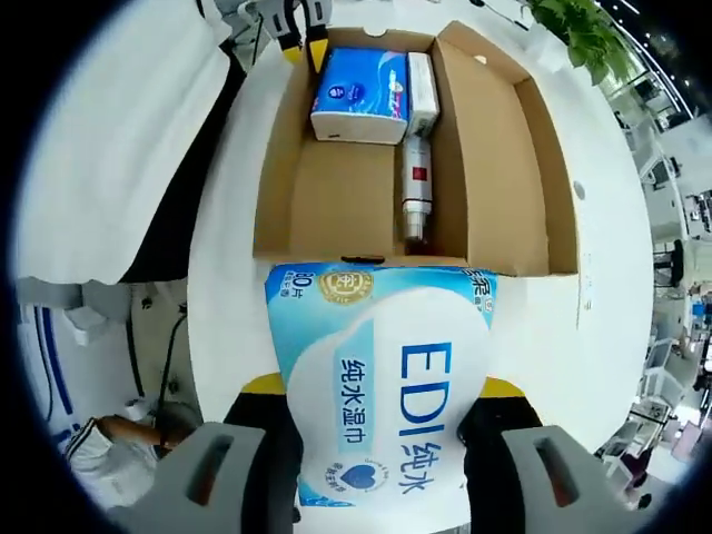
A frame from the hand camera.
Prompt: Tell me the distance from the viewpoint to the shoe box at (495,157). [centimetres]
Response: 18.3 cm.

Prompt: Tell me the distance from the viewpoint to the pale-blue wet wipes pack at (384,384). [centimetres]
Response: 6.8 cm.

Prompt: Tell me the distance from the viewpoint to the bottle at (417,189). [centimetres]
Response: 21.8 cm.

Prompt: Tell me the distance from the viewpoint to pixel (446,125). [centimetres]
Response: 18.2 cm.

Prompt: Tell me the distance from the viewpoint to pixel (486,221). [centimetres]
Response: 16.9 cm.

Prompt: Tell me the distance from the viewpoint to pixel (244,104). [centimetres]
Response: 23.5 cm.

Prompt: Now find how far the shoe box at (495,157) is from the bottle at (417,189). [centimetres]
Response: 8.6 cm.

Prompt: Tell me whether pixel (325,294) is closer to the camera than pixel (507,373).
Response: Yes.

